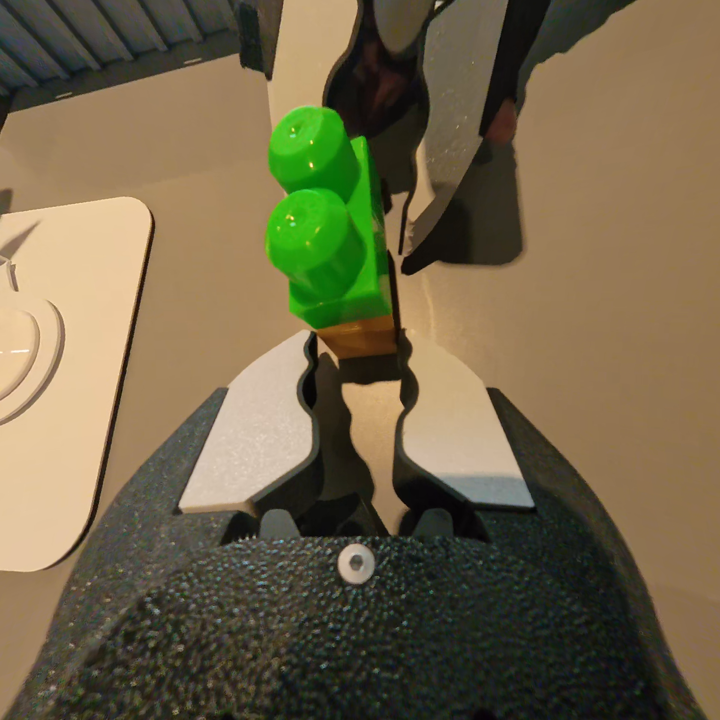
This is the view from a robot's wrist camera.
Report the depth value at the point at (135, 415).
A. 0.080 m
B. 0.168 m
B
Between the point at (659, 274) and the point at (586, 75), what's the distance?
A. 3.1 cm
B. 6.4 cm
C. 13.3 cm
C
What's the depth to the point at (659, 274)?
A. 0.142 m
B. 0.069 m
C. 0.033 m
A
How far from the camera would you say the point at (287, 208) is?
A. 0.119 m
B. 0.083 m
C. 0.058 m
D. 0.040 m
B
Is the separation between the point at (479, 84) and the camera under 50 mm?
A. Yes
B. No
B
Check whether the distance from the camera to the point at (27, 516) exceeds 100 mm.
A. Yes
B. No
A
